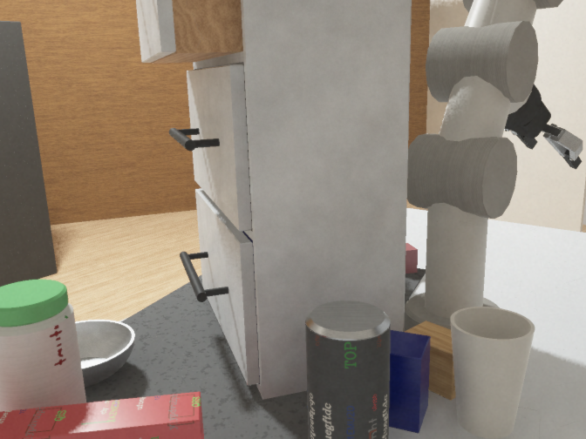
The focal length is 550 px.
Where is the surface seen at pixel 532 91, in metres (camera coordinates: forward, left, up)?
(0.670, -0.286, 0.152)

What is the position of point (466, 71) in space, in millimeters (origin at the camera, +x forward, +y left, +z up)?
(609, -188, 161)

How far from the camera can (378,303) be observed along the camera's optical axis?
21.85 inches

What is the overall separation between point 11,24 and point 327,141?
2.412 m

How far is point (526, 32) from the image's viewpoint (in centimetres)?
60.1

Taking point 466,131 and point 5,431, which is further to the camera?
point 466,131

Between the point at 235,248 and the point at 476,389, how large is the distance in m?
0.245

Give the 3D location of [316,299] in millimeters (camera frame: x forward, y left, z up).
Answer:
(532, -22, -77)

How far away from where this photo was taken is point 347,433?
42.4 centimetres

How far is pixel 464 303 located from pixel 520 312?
0.477 ft

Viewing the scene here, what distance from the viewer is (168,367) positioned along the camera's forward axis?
604mm

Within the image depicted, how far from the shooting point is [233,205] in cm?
51.8

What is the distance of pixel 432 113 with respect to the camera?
88.64 inches

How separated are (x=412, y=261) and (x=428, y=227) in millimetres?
237

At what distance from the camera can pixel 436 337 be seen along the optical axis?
555 millimetres

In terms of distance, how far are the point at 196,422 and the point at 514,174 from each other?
1.431ft

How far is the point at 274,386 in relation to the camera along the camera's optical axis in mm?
540

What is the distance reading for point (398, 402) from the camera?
48.8cm

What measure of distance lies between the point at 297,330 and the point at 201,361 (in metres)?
0.144
